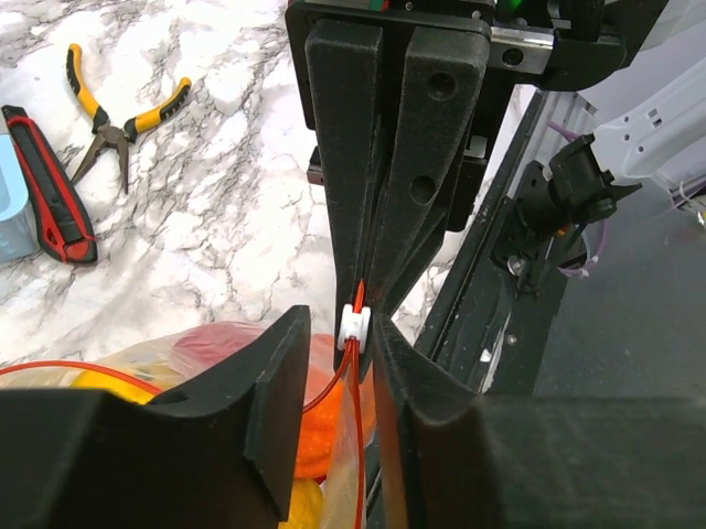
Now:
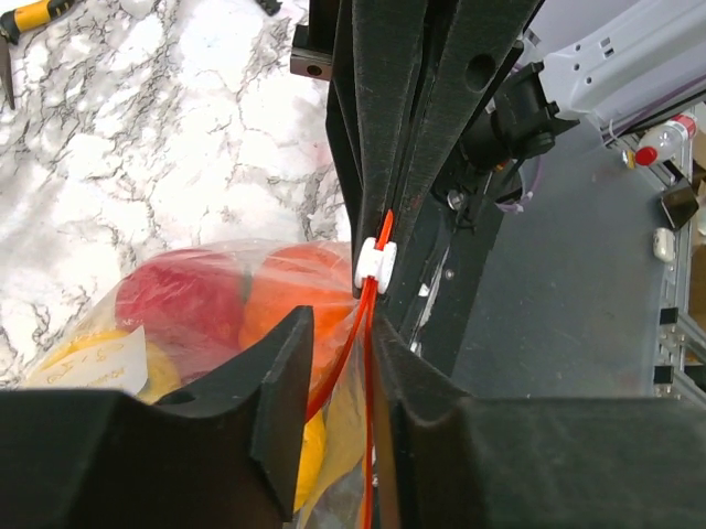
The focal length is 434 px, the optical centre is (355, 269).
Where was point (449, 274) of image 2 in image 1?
[512, 340]
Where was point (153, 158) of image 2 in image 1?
[234, 231]
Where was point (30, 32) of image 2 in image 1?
[145, 133]
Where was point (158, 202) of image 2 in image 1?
[236, 269]
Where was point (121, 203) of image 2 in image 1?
[205, 270]
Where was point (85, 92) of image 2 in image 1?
[182, 177]
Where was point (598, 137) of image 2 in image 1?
[668, 199]
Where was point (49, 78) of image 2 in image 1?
[155, 168]
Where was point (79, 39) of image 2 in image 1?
[181, 135]
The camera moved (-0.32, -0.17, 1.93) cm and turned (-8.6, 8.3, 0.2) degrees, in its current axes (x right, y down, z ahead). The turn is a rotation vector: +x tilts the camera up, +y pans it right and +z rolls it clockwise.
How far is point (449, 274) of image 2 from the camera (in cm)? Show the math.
In image 1: (512, 340)
Lens distortion: small
Corrected for the turn = (512, 340) rotated by (8.6, -8.3, -0.2) degrees = (443, 272)
Parallax in x = 443 − 449 = -6 px, too small to triangulate
Estimated depth ≈ 51.8 cm
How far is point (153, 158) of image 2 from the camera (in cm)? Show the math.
In image 1: (234, 231)
Lens distortion: small
Corrected for the turn = (234, 231) rotated by (8.6, -8.3, -0.2) degrees = (158, 160)
Parallax in x = 158 − 153 = 5 px, too small to triangulate
Estimated depth ≈ 37.7 cm
